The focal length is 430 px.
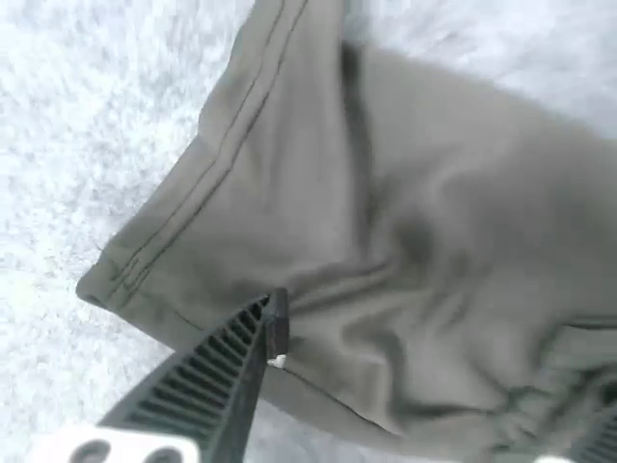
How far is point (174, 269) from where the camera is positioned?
181 mm

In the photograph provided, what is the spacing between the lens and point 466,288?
0.172 meters

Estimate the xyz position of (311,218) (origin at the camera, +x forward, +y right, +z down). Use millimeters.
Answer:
(169, -2, -5)

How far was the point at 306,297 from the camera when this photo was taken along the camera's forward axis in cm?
17.4

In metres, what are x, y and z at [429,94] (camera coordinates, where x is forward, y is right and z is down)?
(0.171, 0.044, -0.054)

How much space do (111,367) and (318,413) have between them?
0.357 feet

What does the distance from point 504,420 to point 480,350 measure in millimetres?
31

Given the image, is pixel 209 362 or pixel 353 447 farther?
pixel 353 447

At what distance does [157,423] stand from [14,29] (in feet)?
0.703

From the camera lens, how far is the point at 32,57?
205mm

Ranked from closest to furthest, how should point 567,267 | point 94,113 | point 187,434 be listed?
point 187,434
point 567,267
point 94,113

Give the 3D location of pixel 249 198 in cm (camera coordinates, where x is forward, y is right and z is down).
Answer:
(17.3, -2.7, -1.3)

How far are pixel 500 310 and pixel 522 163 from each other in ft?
0.187

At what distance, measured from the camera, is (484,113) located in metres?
0.168

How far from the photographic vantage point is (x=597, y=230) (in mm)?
165

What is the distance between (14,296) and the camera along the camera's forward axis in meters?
0.221

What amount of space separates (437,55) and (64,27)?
0.169 meters

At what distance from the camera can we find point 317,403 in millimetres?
182

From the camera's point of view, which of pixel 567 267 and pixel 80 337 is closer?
pixel 567 267

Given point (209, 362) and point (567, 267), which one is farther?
point (567, 267)

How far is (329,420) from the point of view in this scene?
0.182 m

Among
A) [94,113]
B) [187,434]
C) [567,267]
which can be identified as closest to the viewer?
[187,434]

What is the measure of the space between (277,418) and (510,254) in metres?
0.130
